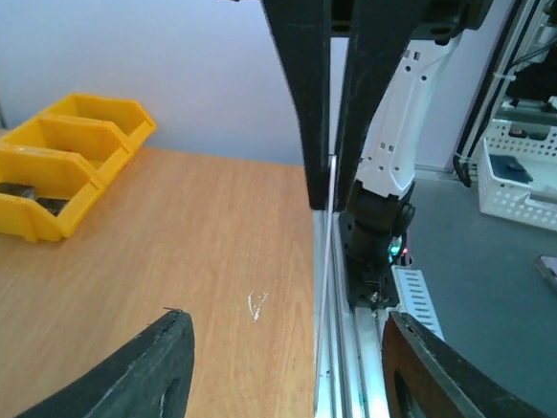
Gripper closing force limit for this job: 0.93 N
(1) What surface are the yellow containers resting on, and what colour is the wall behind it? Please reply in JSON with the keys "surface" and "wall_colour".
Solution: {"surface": "wooden tabletop", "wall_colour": "pale bluish white"}
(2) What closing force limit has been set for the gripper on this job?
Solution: The gripper's closing force limit is 0.93 N.
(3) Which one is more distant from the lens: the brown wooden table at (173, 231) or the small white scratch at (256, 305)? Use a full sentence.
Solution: Depth comparison of the brown wooden table at (173, 231) and the small white scratch at (256, 305): the farther is the brown wooden table.
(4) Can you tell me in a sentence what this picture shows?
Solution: A gripper's dark fingers reach over a wooden tabletop with yellow bins on it, while another robot arm with black jaws holds a thin, pale, stick-like item.
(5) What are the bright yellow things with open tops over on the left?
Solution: They are plastic storage bins.
